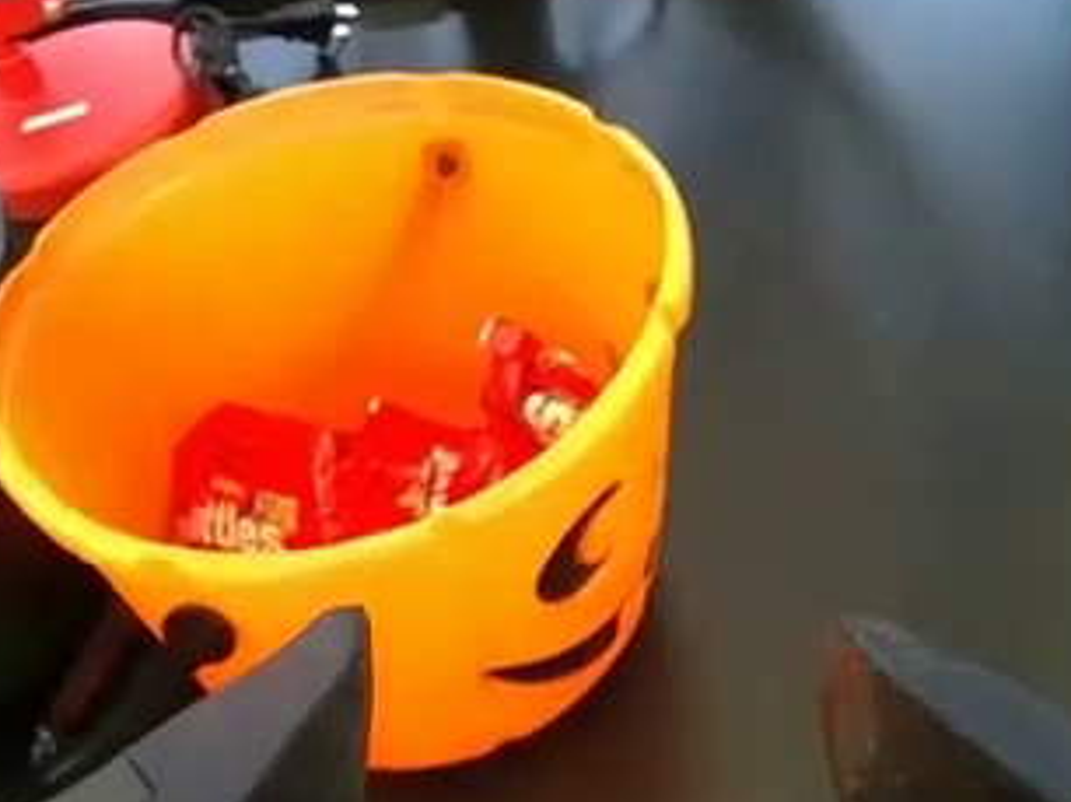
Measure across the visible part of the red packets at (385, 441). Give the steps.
Real span ≈ 12.9 cm
Edge pixels: (170, 510), (594, 375)
Span in the image = √((594 - 170)² + (510 - 375)²) = 445 px
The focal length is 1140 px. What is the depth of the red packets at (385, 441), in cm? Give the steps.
Distance from the camera = focal length · real span / span in the image = 1140 · 12.9 / 445 = 33.0 cm
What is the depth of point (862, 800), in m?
0.091
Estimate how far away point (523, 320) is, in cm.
35.2
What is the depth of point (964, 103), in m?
0.490
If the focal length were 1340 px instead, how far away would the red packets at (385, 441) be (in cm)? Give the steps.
Distance from the camera = focal length · real span / span in the image = 1340 · 12.9 / 445 = 38.8 cm
